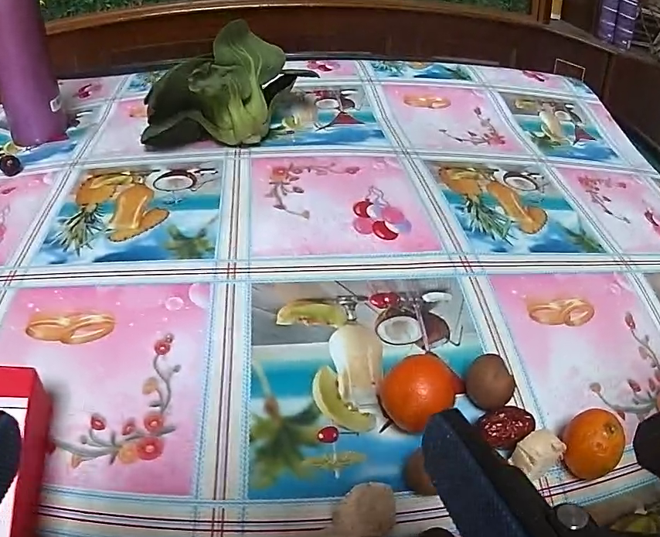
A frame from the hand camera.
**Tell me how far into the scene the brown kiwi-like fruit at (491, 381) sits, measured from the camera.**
Approximately 20.7 centimetres

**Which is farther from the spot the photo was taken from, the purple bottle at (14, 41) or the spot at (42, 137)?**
The spot at (42, 137)

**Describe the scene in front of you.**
I see a table covered with a colourful cloth printed with pink floral squares and tropical fruit pictures. Several small foods, including orange and brown round ones, sit near my gripper, and a leafy green vegetable lies toward the back. A purple cylinder stands at the left, and part of a red-edged object shows at the lower left.

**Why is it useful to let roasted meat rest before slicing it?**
Resting helps the meat keep more of its juices when it is cut.

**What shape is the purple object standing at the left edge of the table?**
It is shaped like an upright cylinder.

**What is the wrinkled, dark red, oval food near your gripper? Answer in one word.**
Date

